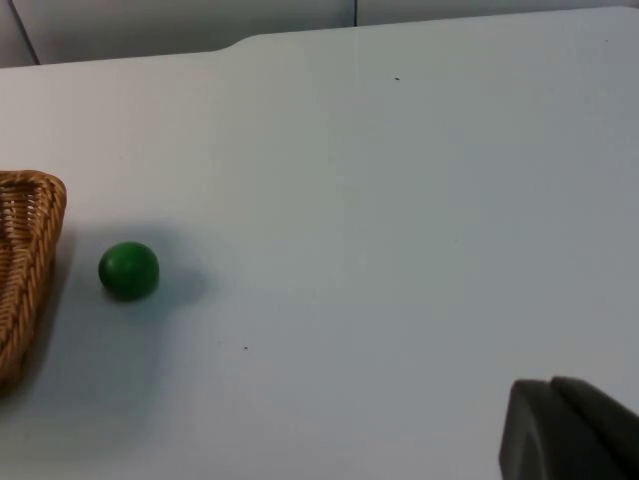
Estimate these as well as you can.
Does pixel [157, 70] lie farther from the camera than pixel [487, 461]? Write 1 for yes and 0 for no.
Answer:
1
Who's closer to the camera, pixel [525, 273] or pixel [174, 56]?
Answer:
pixel [525, 273]
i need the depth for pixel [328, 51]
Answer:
0.702 meters
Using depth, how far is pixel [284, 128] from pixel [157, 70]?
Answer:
0.185 meters
